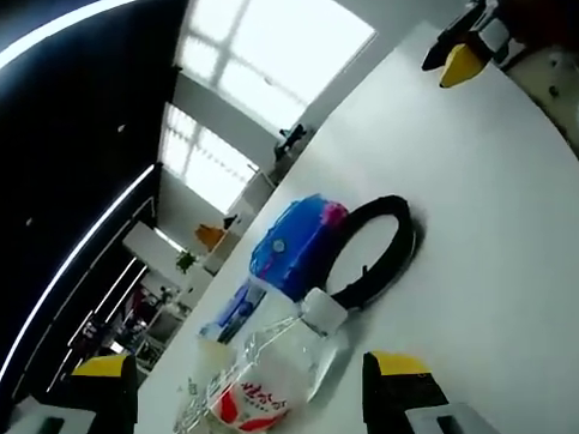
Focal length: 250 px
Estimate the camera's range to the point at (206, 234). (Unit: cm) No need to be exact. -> 320 cm
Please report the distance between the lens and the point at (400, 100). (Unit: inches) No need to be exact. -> 19 in
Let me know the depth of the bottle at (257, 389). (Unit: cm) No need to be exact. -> 14 cm
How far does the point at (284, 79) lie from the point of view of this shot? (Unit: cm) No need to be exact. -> 232 cm
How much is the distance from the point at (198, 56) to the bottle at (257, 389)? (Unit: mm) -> 3250 mm
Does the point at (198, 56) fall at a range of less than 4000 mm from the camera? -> Yes
